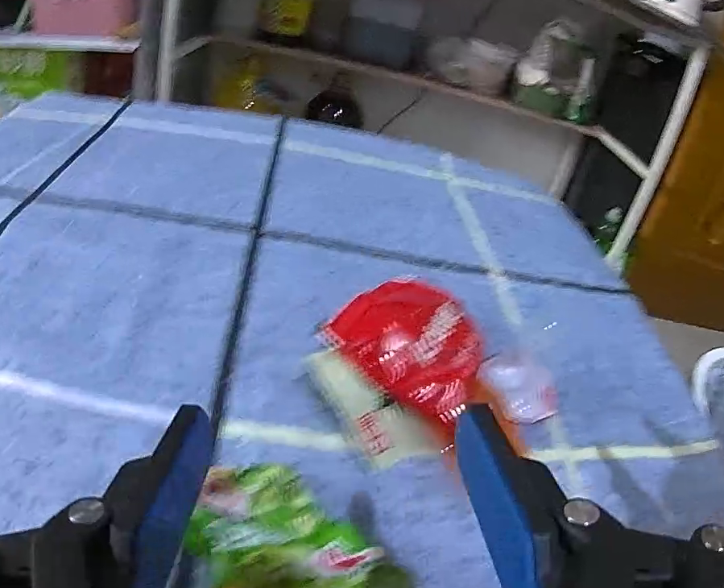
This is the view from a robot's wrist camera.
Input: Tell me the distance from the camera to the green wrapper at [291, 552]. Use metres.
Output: 0.131
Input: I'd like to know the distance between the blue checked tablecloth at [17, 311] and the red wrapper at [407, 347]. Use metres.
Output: 0.194
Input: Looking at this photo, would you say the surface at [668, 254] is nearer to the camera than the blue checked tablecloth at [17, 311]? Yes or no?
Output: no
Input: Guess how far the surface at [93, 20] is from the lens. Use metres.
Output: 0.688
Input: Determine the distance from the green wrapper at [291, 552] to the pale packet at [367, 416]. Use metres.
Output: 0.079
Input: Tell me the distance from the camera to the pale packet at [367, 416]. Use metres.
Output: 0.202
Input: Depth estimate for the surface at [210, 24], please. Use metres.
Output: 0.970
